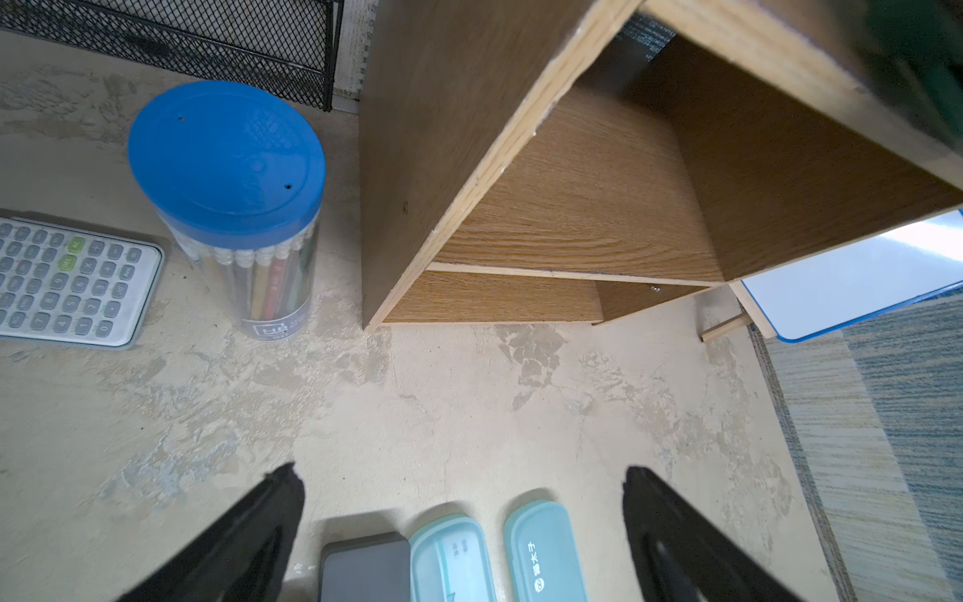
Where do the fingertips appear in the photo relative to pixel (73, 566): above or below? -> In the photo, the fingertips are above pixel (73, 566).
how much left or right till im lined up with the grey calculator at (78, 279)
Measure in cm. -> 28.8 centimetres left to line up with the grey calculator at (78, 279).
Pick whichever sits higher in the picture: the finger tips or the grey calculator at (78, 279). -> In the picture, the grey calculator at (78, 279) appears higher than the finger tips.
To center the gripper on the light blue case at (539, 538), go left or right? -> Going by the photo, right.
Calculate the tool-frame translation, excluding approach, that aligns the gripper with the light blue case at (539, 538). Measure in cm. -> To center the light blue case at (539, 538) on the tool axis, the gripper moves 7.2 centimetres right and 26.2 centimetres down.
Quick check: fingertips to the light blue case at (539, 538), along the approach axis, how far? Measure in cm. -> It's 13.0 centimetres.
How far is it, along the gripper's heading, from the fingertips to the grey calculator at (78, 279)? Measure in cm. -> 16.4 centimetres more.
